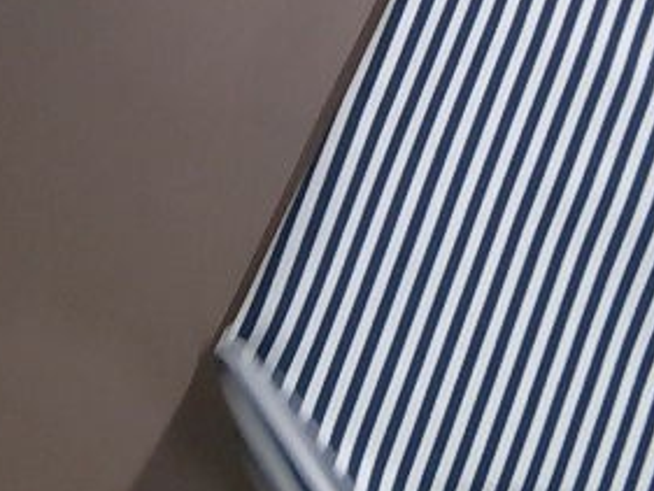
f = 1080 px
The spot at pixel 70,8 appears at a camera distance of 26.5 centimeters.
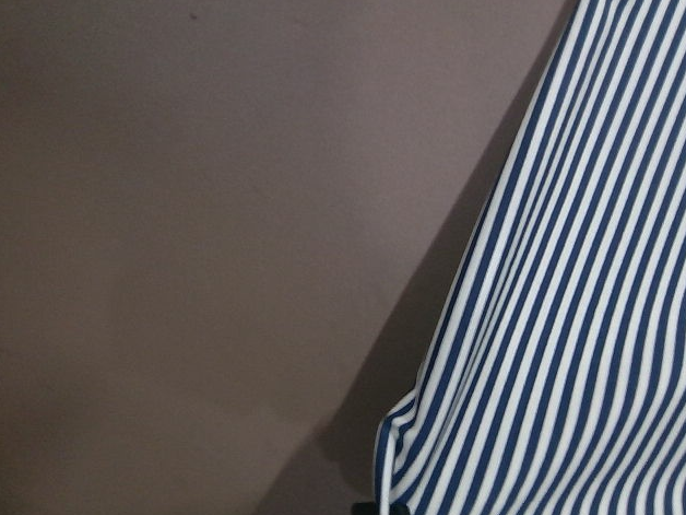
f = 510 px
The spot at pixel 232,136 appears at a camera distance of 19.5 centimeters.
